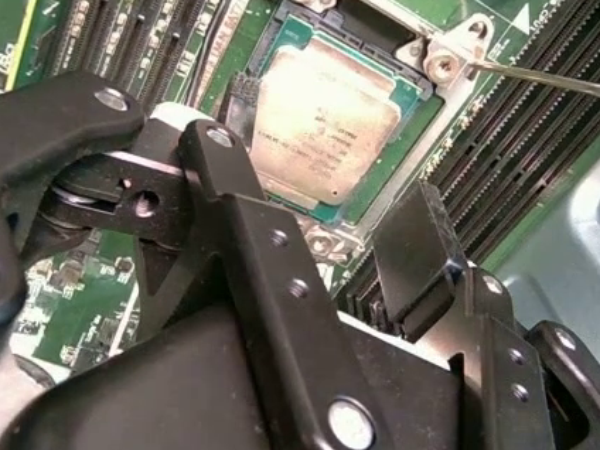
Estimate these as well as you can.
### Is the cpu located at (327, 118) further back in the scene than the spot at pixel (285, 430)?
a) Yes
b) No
a) Yes

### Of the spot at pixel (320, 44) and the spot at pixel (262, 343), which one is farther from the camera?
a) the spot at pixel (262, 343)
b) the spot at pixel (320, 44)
b) the spot at pixel (320, 44)

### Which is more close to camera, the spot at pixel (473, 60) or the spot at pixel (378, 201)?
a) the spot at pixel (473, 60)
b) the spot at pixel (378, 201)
a) the spot at pixel (473, 60)

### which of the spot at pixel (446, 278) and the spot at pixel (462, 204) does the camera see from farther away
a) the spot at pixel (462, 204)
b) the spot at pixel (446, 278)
a) the spot at pixel (462, 204)

